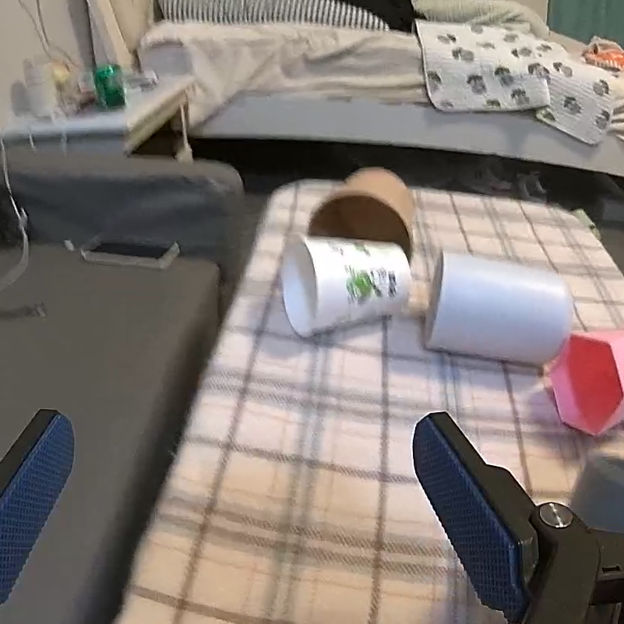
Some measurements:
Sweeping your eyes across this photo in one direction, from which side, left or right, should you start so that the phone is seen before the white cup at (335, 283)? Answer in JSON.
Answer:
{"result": "left"}
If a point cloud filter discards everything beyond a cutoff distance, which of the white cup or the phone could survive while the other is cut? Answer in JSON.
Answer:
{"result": "the white cup"}
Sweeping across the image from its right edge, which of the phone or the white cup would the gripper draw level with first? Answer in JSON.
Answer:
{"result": "the white cup"}
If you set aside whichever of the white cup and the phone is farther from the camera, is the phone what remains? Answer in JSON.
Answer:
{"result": "no"}
